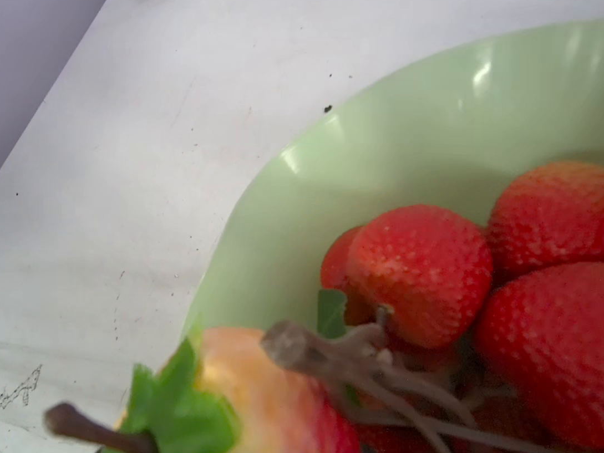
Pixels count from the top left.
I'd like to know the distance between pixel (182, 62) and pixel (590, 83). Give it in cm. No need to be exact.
about 25 centimetres
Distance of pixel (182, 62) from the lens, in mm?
about 290 millimetres
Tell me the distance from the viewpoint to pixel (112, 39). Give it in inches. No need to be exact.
about 13 inches
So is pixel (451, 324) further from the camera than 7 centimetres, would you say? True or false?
true
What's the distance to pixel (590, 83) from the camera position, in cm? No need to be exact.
about 15 centimetres
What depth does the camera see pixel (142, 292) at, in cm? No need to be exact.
about 22 centimetres
